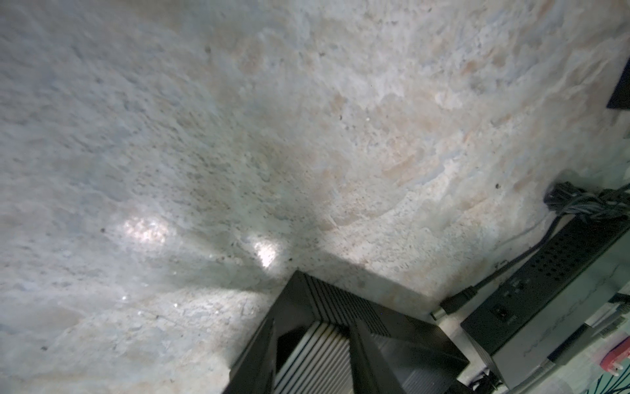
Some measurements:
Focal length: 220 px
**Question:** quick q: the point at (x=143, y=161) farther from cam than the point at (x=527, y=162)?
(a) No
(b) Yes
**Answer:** (a) No

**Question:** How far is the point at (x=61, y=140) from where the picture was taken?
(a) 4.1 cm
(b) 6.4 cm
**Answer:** (b) 6.4 cm

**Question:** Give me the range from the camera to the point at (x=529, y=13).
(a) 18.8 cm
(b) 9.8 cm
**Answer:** (b) 9.8 cm

